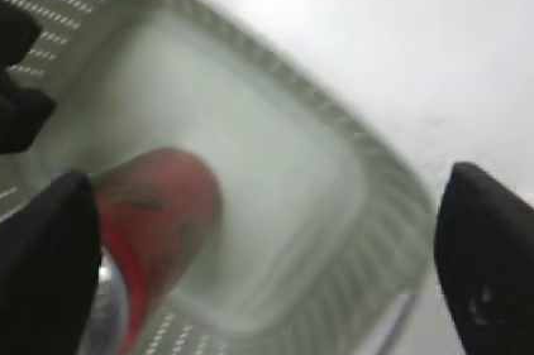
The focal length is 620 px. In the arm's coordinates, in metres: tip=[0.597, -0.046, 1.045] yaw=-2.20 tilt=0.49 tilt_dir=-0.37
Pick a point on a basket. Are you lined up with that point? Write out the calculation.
Basket: at (319, 250)
Going straight down, the gripper lands at: (319, 148)
Gap right in the image ≈ -0.001 m
Gap up in the image ≈ -0.063 m
Image right, in the arm's axes = (cos(yaw), sin(yaw)) = (cos(-2.20), sin(-2.20)) = (-0.589, -0.808)
Image up, in the arm's axes = (-sin(yaw), cos(yaw)) = (0.808, -0.589)
Move = gap right · image right + gap up · image up = -0.001 · (-0.589, -0.808) + (-0.063) · (0.808, -0.589) = (-0.050, 0.038) m
Target = tip + move = (0.597, -0.046) + (-0.050, 0.038) = (0.547, -0.008) m
Distance to move = √((-0.050)² + 0.038²) = 0.063 m
Lined up (within 0.02 m)? 0.063 ≥ 0.02, so no
